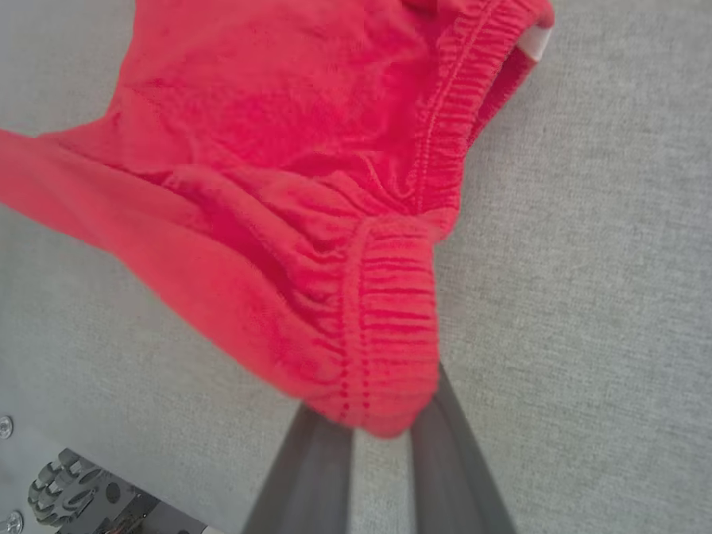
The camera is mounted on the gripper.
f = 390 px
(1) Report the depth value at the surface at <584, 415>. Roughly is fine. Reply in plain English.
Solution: It's 15cm away.
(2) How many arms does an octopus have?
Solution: An octopus has eight arms.
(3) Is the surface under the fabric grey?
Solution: Yes, it's grey.
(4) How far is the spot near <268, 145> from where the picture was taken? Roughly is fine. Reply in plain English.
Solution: Roughly 18cm from the viewpoint.
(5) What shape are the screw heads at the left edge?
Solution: Round
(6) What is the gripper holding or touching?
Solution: It appears to be gripping the gathered, elastic-looking edge of a red piece of fabric.
